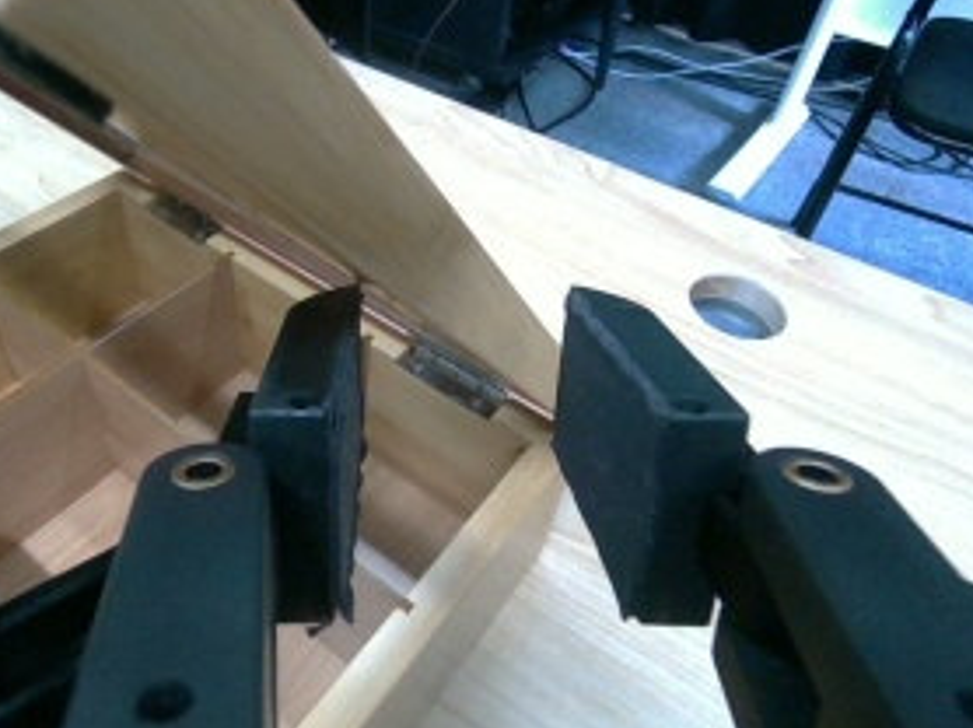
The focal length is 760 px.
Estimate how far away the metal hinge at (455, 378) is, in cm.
26.1
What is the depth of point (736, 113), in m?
1.809
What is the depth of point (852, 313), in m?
0.401
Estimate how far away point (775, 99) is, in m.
1.852
